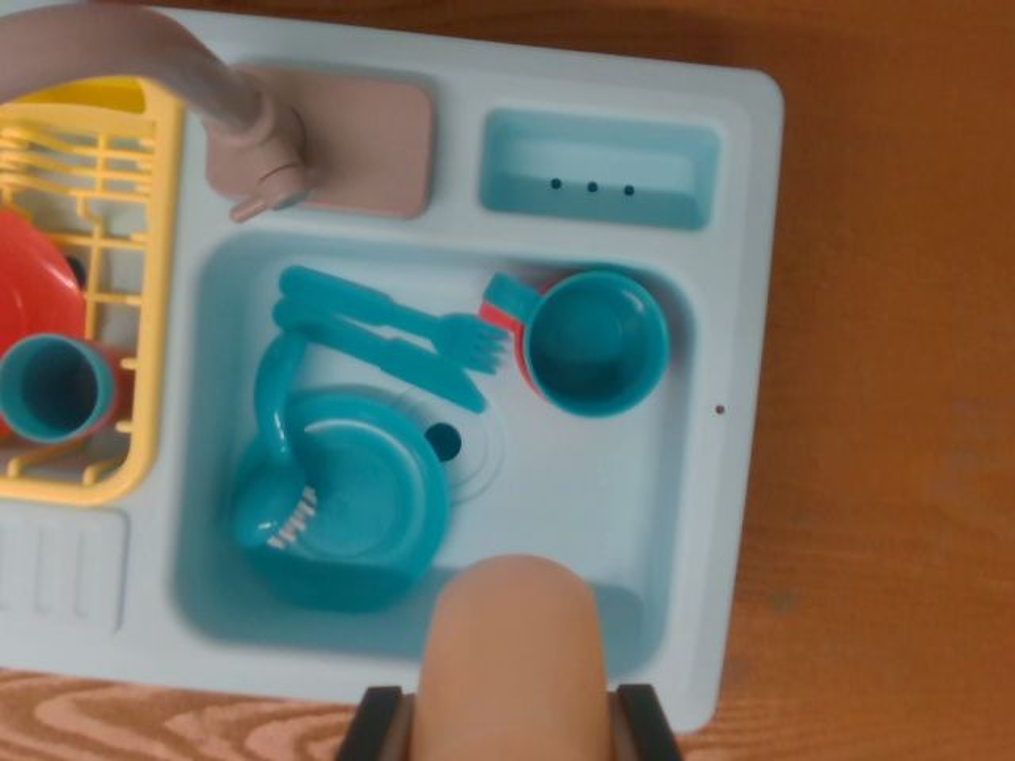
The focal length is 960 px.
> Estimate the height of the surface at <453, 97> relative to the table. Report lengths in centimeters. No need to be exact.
10 cm.
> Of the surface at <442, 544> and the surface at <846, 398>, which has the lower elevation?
The surface at <846, 398>.
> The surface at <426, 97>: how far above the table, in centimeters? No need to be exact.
11 cm.
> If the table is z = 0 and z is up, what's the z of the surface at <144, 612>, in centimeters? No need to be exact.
10 cm.
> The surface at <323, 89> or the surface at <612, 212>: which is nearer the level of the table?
The surface at <612, 212>.
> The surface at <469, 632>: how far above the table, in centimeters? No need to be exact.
34 cm.
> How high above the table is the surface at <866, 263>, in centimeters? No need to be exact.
0 cm.
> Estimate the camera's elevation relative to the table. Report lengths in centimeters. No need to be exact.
48 cm.
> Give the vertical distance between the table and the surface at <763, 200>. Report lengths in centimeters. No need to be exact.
10 cm.
